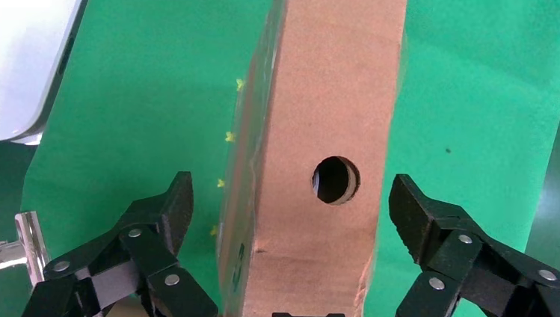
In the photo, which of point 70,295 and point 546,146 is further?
point 546,146

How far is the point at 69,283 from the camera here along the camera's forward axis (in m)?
0.081

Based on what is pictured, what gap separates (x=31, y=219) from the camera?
0.982ft

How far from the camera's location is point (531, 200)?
0.425 metres

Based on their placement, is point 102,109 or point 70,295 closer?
point 70,295

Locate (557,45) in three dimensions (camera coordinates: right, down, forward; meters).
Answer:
(0.361, -0.148, 0.432)

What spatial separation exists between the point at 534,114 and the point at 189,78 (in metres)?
0.435

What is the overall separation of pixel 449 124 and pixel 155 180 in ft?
1.177

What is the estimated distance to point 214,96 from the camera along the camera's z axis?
1.203 ft

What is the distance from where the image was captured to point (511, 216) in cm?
42.0

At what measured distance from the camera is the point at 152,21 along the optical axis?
36.3 centimetres

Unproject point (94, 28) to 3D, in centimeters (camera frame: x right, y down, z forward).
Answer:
(-20.6, -14.4, 35.7)

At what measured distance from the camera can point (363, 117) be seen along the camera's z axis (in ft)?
0.392

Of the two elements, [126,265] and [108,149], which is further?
[108,149]

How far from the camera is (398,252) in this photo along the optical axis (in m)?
0.389

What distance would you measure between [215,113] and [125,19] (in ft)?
0.476

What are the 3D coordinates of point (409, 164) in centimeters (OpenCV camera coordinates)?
(15.8, 0.7, 40.1)

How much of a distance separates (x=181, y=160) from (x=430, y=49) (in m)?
0.330

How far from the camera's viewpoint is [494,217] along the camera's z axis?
0.417 meters

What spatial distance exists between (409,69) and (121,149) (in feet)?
1.149

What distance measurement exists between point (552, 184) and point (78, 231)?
0.593 m
